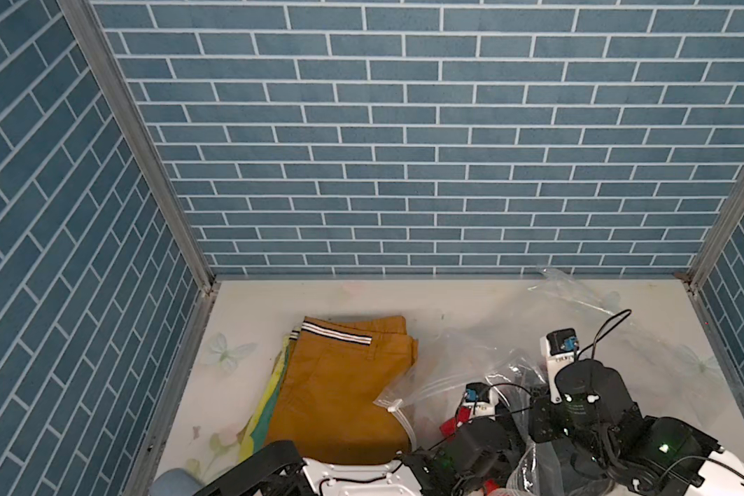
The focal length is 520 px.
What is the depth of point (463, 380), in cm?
76.6
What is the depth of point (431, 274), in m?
1.28
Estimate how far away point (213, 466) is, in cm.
93.1
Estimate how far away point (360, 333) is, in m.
0.95
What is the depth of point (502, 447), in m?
0.67
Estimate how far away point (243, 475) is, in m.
0.49
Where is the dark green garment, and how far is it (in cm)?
(258, 443), 87.4 cm
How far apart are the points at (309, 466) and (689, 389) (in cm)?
83.6
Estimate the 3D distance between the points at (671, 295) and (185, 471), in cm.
110.0
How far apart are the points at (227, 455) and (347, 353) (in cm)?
28.8
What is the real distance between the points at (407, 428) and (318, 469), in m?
0.29
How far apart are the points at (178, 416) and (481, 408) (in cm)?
60.6
